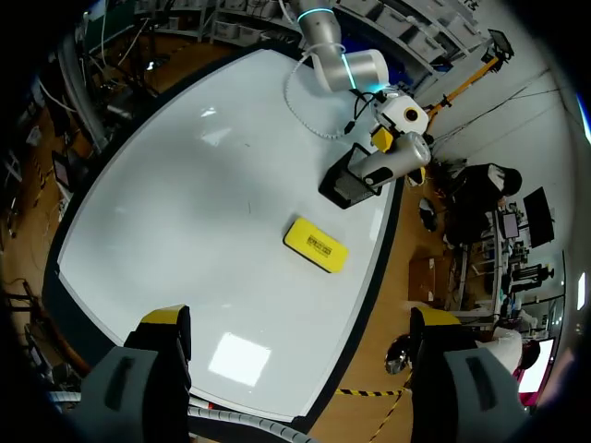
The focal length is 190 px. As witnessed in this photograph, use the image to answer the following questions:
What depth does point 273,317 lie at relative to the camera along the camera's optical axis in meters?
0.287

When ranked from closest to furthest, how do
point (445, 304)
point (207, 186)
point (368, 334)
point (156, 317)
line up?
1. point (156, 317)
2. point (207, 186)
3. point (368, 334)
4. point (445, 304)

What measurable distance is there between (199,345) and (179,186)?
26.3 cm

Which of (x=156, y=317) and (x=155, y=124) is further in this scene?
(x=155, y=124)

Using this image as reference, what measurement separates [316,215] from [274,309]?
18.3 centimetres

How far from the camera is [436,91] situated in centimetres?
131.7

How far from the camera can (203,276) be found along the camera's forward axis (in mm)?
265

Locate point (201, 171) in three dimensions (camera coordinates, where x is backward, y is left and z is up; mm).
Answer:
(-303, 174, 96)

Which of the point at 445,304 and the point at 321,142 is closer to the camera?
the point at 321,142

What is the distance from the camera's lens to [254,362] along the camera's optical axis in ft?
0.833

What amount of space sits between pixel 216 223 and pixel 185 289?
4.61 inches

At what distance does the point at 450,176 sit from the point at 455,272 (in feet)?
4.621

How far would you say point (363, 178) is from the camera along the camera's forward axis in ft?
0.943

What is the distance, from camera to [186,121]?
0.311 meters

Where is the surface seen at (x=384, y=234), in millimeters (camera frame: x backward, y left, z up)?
(-412, -191, -21)

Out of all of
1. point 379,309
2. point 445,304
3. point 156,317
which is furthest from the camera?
point 445,304

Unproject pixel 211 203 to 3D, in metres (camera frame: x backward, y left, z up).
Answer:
(-0.297, 0.146, 0.037)

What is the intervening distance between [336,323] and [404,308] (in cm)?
141.3

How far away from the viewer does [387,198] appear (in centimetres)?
44.6

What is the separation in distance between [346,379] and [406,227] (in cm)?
135.4

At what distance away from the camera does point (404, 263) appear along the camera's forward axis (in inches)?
57.41

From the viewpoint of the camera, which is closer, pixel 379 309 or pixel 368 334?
pixel 368 334

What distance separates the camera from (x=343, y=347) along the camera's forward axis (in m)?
0.312
